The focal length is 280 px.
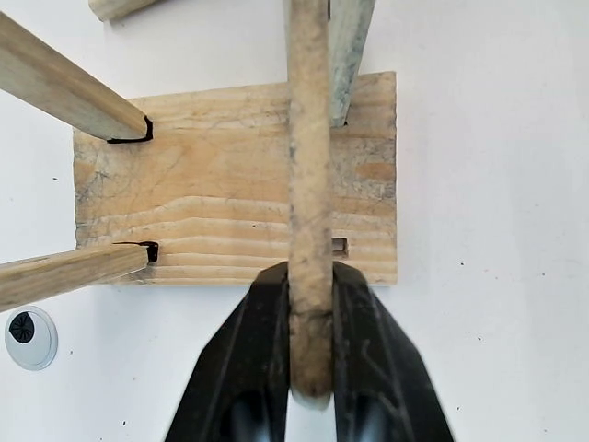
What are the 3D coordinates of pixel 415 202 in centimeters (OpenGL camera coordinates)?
(7.5, 2.7, -18.6)

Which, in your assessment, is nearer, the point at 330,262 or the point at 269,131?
the point at 330,262

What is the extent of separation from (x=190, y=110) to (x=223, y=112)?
22mm

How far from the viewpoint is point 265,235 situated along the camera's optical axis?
0.516 feet

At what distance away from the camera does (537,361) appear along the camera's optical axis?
0.186 metres

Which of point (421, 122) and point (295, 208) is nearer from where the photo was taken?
point (295, 208)

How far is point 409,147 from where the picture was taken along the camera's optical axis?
0.186 meters

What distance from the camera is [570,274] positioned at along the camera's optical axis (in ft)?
0.601

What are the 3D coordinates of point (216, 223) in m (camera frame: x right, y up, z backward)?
(-0.052, 0.011, -0.168)

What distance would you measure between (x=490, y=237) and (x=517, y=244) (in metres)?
0.018

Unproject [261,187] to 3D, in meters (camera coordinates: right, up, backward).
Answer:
(-0.024, 0.032, -0.161)

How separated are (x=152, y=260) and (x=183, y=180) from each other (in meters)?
0.054

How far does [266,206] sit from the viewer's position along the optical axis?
0.158 m

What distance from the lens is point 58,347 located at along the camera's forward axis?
24.6cm

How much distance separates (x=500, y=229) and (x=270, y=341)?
0.190 meters

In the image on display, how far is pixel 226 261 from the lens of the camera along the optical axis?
169mm

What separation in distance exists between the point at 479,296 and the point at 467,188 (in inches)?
2.87

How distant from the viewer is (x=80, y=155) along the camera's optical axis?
18.5cm

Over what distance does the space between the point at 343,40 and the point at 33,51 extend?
117 mm

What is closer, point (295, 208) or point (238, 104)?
point (295, 208)

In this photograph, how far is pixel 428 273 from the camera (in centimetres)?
18.8
